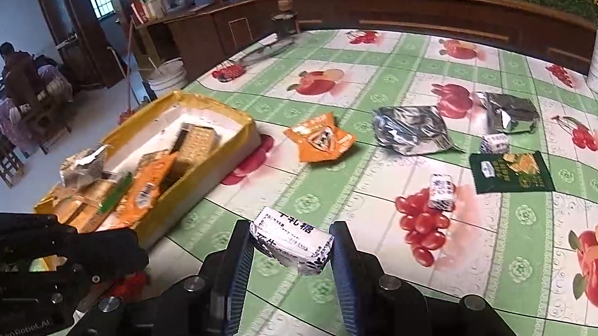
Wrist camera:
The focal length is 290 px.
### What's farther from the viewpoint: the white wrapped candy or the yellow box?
yellow box

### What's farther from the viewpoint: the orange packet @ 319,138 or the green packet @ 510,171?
orange packet

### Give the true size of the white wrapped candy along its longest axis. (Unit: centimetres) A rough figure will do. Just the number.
3

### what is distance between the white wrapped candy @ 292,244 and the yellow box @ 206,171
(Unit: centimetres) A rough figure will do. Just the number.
20

